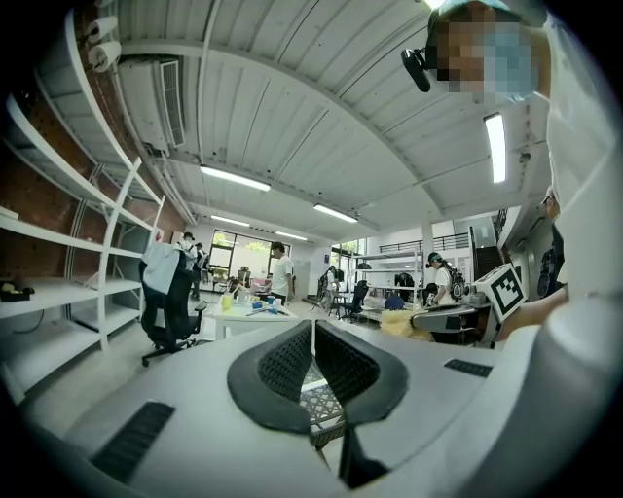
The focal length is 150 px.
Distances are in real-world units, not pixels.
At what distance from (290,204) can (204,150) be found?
2.284 m

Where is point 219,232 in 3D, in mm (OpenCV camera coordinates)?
(-3495, -576, 5031)

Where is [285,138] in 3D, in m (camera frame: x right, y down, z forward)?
(-0.368, -1.561, 1.788)

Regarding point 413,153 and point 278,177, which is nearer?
point 413,153

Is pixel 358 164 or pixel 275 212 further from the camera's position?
pixel 275 212

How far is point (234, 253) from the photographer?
5.193 metres

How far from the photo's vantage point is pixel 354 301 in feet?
11.322

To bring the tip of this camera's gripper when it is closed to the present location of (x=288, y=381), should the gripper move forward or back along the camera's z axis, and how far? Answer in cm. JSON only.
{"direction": "back", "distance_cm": 4.2}

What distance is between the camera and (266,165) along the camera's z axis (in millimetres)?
2370

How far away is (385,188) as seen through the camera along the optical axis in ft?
8.513

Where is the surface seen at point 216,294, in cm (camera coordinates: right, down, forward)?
(-349.6, 170.5, 472.8)

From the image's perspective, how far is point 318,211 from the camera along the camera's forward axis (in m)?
3.941

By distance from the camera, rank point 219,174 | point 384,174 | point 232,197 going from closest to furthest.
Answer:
1. point 219,174
2. point 384,174
3. point 232,197

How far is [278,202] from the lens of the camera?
3.663m

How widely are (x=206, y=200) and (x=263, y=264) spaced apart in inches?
121.35

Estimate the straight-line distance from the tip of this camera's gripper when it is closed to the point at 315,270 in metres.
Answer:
5.645

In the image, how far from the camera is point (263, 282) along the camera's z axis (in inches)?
134.55

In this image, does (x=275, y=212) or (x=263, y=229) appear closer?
(x=275, y=212)

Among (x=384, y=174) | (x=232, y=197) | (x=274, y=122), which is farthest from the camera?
(x=232, y=197)

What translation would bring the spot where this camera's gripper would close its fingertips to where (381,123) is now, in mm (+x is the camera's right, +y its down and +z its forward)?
(832, -1571, 1247)

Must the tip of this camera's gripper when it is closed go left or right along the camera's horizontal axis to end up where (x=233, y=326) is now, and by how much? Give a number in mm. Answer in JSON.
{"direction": "left", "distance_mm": 522}

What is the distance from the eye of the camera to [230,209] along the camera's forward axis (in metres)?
3.914

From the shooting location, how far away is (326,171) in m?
2.419

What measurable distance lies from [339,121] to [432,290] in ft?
11.508

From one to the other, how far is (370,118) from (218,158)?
2.485 m

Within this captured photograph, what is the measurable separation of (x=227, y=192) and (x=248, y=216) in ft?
3.511

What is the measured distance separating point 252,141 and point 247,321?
2.348 metres
